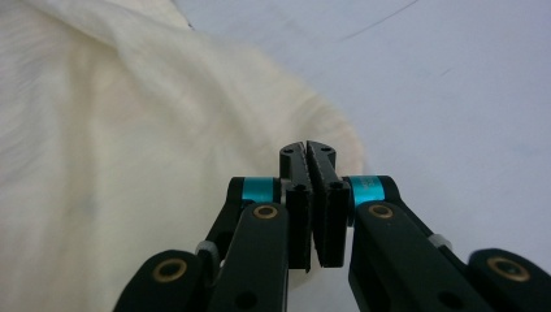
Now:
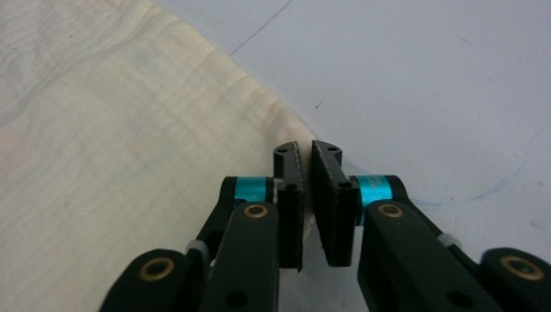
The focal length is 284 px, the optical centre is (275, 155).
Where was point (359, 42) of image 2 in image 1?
[469, 42]
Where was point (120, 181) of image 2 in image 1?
[283, 100]
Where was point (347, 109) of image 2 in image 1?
[458, 86]
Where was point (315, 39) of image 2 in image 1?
[435, 33]
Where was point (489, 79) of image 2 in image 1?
out of view
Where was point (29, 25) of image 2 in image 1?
out of view
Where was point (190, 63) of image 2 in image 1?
[336, 29]
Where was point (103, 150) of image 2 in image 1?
[268, 76]
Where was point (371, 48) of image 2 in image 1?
[478, 48]
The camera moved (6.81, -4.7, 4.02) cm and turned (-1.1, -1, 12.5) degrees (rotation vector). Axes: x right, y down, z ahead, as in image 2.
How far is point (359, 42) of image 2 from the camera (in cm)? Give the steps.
Match in image 1: (469, 42)
Lens distortion: small
With the camera's turn undone = (469, 42) rotated by (1.1, 1, -12.5) degrees = (448, -6)
Disparity in x = 448 - 359 = 89 px
Pixels from centre = 448 - 275 = 173 px
Depth = (focal length · move right - pixels from centre · move ahead) / disparity = (284 · 6.81 - 173 · 4.02) / 89 = (1934.04 - 695.46) / 89 = 1238.58 / 89 = 13.9 cm
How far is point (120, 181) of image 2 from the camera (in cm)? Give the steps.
Match in image 1: (283, 100)
Lens distortion: small
With the camera's turn undone = (283, 100) rotated by (1.1, 1, -12.5) degrees = (275, 93)
Disparity in x = 275 - 120 = 155 px
Pixels from centre = 275 - 275 = 0 px
Depth = (focal length · move right - pixels from centre · move ahead) / disparity = (284 · 6.81 - 0 · 4.02) / 155 = (1934.04 - 0) / 155 = 1934.04 / 155 = 12.5 cm
